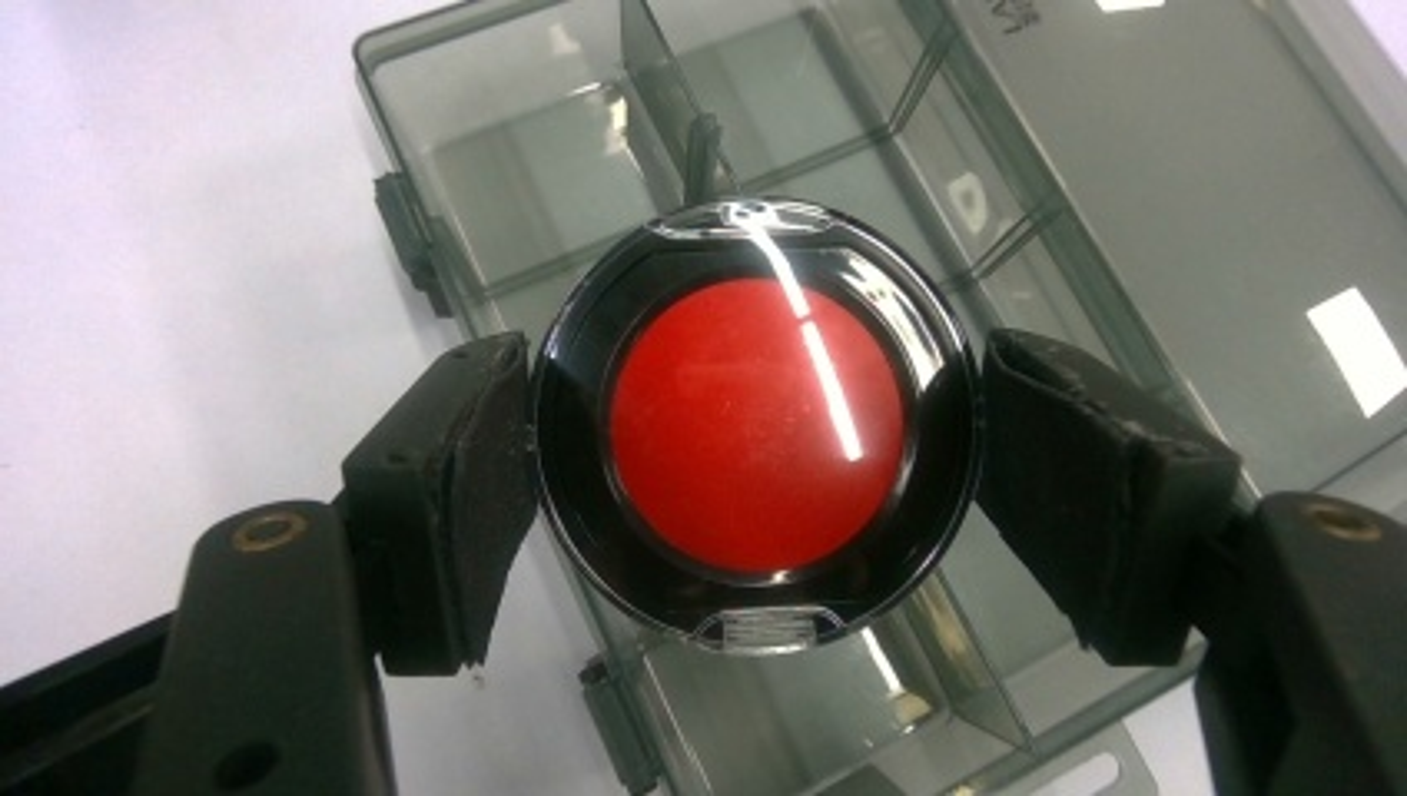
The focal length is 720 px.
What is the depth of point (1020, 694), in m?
0.168
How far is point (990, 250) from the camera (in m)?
0.193
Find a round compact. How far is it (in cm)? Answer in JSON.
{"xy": [761, 436], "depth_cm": 8.4}
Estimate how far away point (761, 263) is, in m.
0.087
